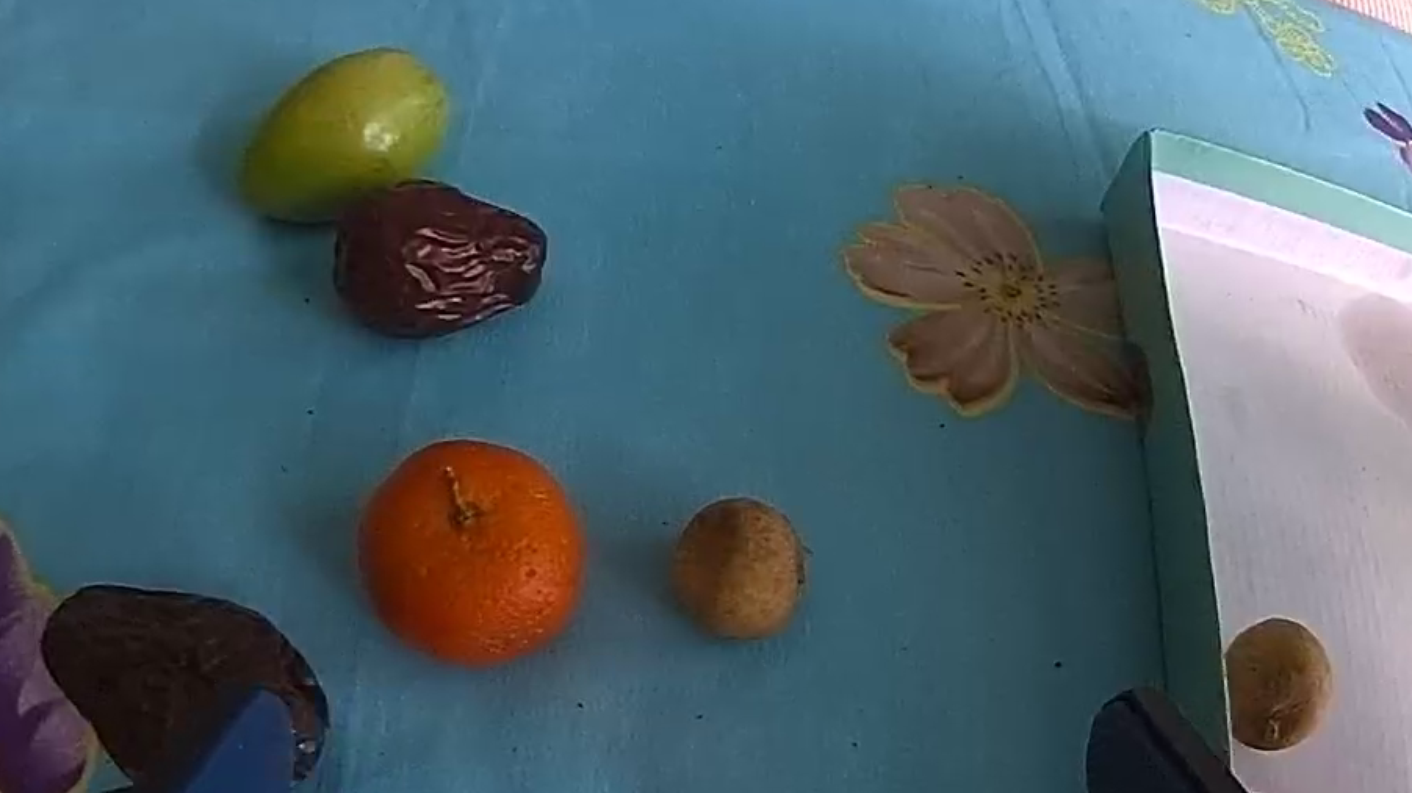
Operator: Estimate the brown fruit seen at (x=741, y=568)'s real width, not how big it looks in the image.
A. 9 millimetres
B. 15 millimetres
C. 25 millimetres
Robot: C
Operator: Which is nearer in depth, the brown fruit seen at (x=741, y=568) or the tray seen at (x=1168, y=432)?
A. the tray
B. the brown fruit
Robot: B
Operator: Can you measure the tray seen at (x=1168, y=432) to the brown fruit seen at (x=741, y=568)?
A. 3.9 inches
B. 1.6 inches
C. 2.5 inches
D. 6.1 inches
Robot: A
